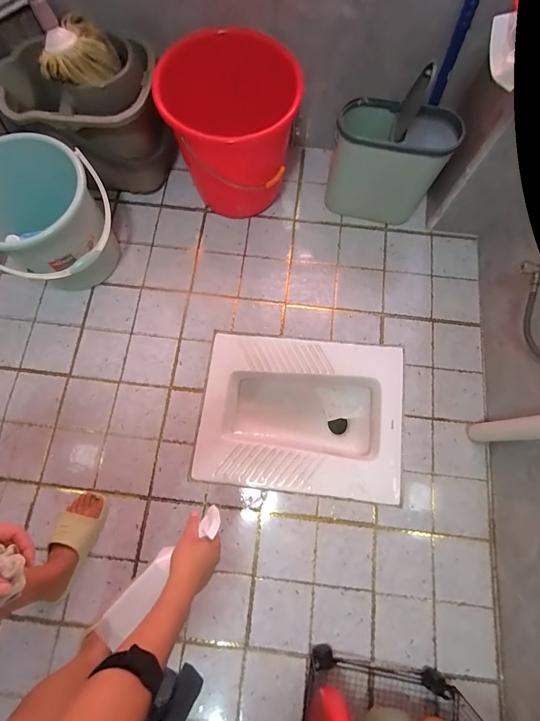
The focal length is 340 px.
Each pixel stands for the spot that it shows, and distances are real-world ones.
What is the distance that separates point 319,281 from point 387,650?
995mm

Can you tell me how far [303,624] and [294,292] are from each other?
2.924 ft

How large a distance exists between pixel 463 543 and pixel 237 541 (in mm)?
585

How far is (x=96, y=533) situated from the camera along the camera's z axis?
2.783ft

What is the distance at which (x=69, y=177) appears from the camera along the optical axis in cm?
80.9

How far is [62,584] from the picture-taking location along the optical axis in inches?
31.22

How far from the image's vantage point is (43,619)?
2.686 feet

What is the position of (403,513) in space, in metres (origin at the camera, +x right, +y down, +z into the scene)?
(0.356, 0.407, 0.905)

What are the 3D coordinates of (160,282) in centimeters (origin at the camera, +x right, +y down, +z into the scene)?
(-33.9, -23.9, 105.0)

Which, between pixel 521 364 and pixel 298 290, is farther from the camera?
pixel 298 290

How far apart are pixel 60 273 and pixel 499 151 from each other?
3.749ft

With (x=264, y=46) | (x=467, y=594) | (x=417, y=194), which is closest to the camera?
(x=264, y=46)

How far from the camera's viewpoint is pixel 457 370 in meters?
1.00

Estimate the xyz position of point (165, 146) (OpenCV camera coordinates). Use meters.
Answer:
(-0.297, -0.608, 0.970)

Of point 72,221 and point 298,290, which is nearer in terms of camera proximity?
point 72,221

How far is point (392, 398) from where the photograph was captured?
0.98m

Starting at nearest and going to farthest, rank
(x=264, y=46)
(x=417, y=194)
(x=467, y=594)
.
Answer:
(x=264, y=46)
(x=467, y=594)
(x=417, y=194)

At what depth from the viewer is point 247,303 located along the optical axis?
1.04m

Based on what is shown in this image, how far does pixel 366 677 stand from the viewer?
0.77 meters

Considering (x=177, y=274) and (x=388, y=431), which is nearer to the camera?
(x=388, y=431)

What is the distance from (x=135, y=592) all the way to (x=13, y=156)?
37.40 inches

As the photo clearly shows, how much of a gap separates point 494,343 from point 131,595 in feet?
3.48

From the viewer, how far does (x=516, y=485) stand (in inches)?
33.72
